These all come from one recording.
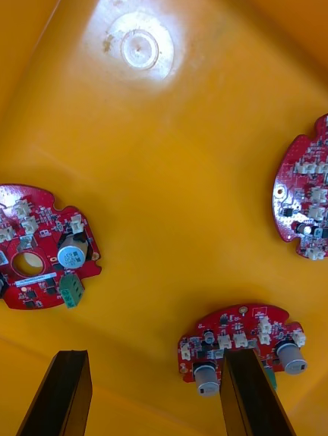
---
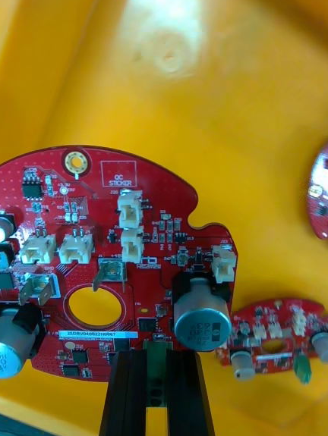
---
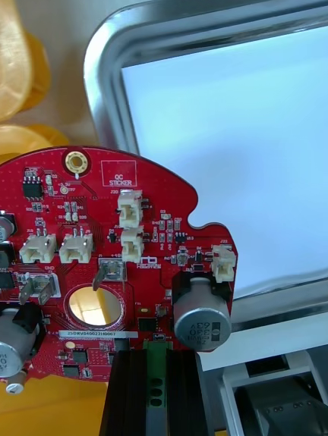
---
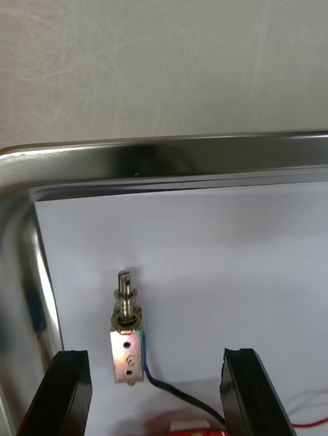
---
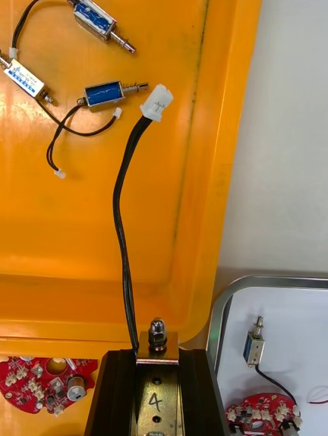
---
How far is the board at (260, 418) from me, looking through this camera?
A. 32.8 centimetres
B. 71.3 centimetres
A.
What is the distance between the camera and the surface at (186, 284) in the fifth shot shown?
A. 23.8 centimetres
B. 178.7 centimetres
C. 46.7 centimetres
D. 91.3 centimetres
A.
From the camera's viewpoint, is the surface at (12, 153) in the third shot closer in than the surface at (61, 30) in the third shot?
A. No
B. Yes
B.
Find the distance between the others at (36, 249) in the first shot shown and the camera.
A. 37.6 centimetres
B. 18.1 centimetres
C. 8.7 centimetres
B.
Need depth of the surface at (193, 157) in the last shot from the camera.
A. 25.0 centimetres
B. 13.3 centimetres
A.
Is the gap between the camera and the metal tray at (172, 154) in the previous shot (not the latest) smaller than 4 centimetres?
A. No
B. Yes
A.
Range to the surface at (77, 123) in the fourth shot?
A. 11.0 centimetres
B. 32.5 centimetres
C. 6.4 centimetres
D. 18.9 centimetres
A.
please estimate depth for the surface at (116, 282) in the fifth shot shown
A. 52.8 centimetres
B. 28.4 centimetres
B.
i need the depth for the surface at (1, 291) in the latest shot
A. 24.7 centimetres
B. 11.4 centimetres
A.
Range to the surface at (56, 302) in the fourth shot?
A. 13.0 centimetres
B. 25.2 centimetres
A.
